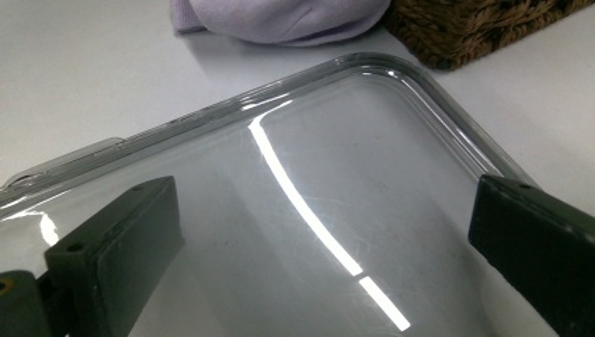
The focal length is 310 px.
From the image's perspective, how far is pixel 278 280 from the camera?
0.097m

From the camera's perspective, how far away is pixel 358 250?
0.332ft

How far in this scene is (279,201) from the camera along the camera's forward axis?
11.0cm

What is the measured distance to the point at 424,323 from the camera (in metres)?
0.091

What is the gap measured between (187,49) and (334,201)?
0.104 m

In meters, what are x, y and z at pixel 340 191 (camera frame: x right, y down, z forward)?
(0.016, 0.009, 0.111)

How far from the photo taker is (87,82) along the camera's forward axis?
0.139m

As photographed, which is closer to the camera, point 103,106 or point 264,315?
point 264,315

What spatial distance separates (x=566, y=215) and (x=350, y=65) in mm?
101

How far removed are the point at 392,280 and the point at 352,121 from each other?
6.2cm

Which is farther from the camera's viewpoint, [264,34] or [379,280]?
[264,34]

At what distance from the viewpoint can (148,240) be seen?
2.75 inches

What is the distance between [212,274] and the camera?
98 millimetres

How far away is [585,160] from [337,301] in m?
0.110

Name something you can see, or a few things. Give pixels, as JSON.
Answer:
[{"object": "clear tray", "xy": [365, 84]}]

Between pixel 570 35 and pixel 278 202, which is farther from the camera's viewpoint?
pixel 570 35

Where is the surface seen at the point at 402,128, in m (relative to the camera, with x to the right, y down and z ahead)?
(0.043, -0.016, 0.124)

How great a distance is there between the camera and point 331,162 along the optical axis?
0.117 m
